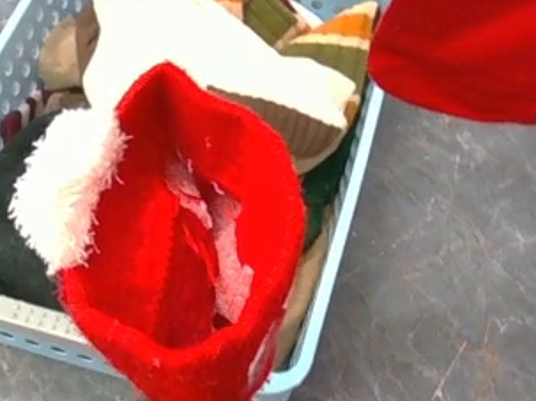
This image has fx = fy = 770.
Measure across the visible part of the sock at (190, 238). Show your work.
True size ≈ 3.8 cm
Endpoints: (78, 328), (287, 161)
Apparent size = sqrt((287 - 78)^2 + (328 - 161)^2) = 268 px
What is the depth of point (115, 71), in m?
0.43
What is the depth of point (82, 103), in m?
0.46
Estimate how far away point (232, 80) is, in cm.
37.9
